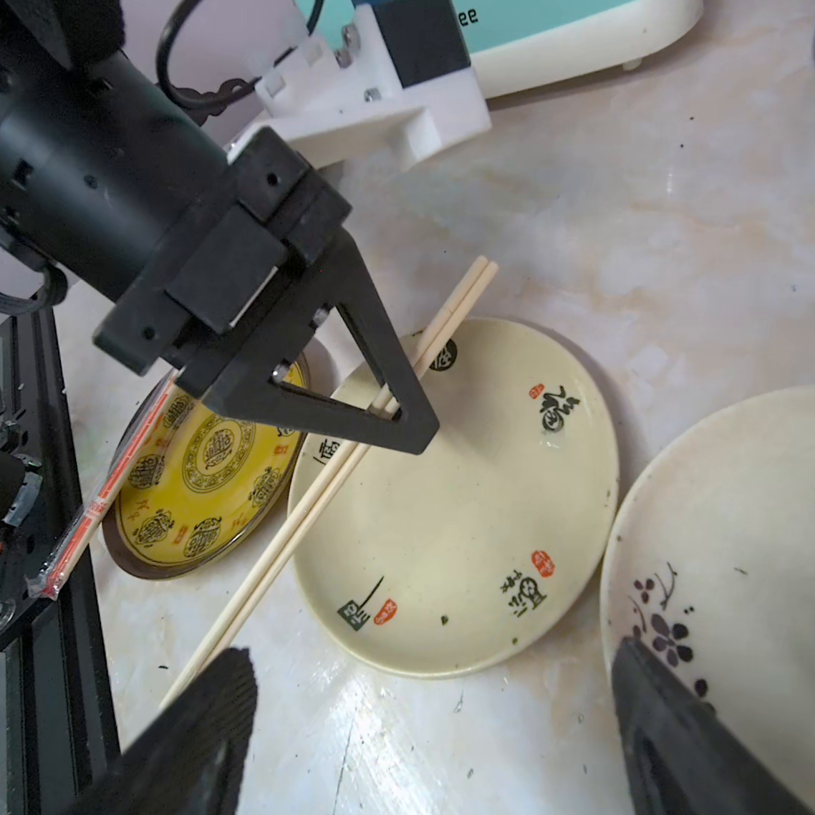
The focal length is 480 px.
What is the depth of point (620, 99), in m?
0.308
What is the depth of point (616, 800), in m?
0.150
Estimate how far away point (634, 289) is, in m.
0.238
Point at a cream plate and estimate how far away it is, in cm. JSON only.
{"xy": [450, 552], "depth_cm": 20.7}
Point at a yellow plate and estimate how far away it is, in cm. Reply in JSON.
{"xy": [211, 469], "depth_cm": 29.2}
